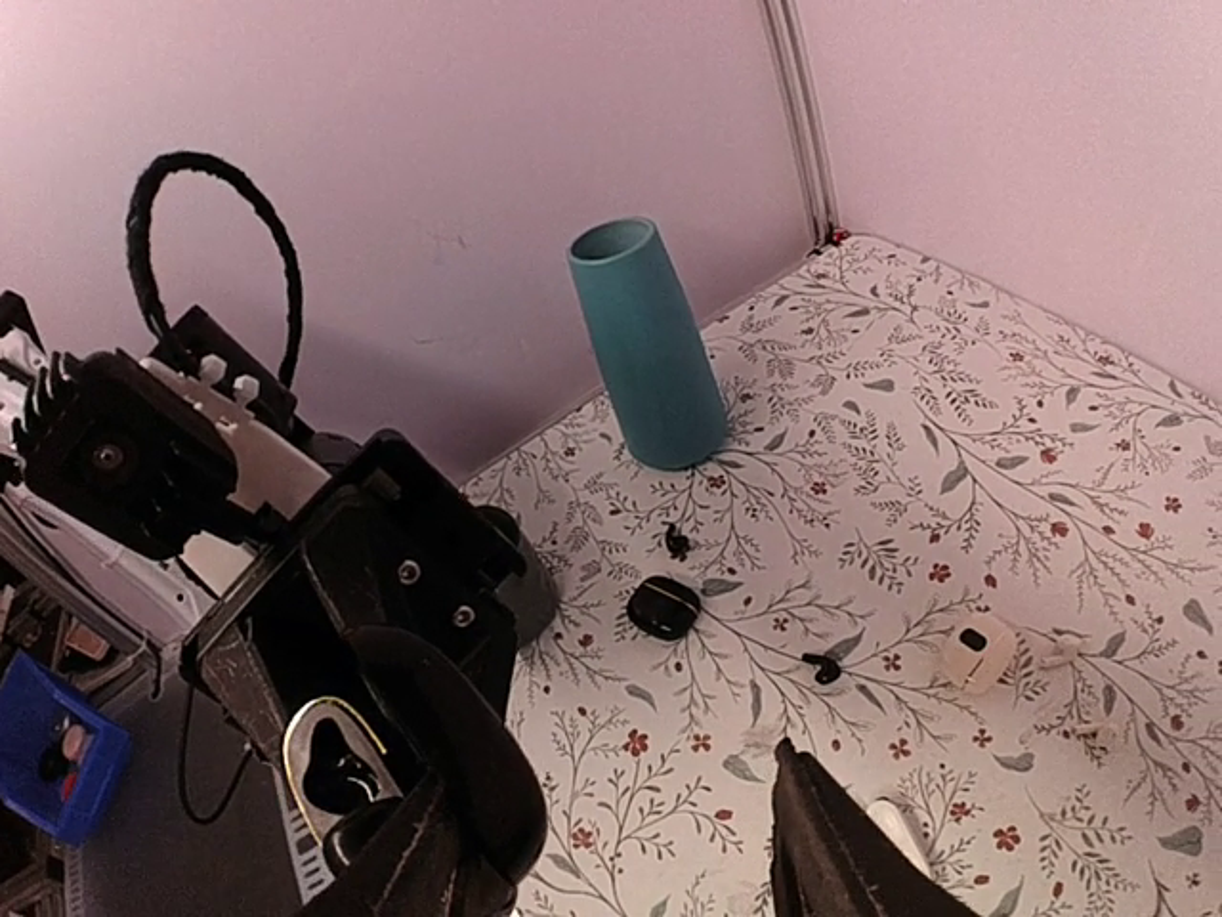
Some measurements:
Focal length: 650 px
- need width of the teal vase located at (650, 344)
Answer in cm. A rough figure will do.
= 8
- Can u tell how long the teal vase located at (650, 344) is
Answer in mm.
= 223
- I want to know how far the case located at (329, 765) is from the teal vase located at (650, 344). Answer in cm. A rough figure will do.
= 43
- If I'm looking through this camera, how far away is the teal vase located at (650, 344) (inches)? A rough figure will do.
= 20
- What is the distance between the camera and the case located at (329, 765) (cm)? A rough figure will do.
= 10
